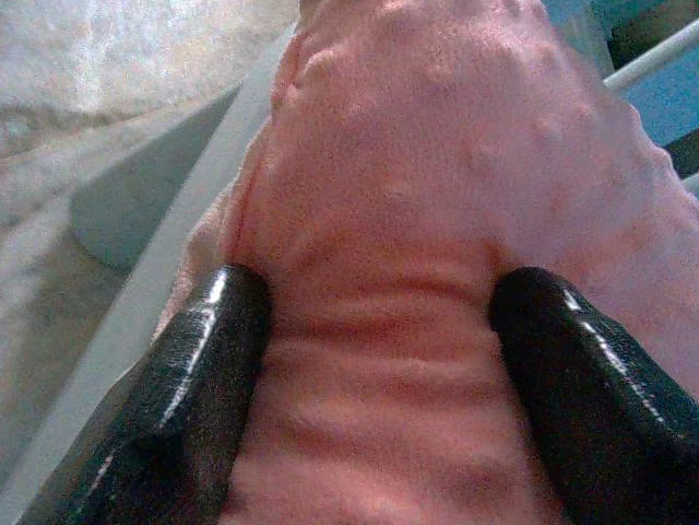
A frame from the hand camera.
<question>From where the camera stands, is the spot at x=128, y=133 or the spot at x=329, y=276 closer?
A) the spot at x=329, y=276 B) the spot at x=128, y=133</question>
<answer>A)</answer>
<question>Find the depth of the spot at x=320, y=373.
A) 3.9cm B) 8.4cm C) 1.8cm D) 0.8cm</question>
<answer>B)</answer>
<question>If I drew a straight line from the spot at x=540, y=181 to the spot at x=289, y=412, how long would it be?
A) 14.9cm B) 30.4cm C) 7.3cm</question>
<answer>C)</answer>
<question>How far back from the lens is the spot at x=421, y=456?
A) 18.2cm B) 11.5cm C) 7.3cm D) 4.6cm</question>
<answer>C)</answer>
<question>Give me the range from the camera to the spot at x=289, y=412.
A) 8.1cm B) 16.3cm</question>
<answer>A)</answer>
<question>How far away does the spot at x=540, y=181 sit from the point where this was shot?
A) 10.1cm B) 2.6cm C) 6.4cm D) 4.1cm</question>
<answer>A)</answer>
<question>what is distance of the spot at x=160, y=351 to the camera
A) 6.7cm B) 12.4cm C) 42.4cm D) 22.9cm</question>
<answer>A)</answer>
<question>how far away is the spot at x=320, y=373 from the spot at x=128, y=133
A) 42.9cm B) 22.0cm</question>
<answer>A)</answer>
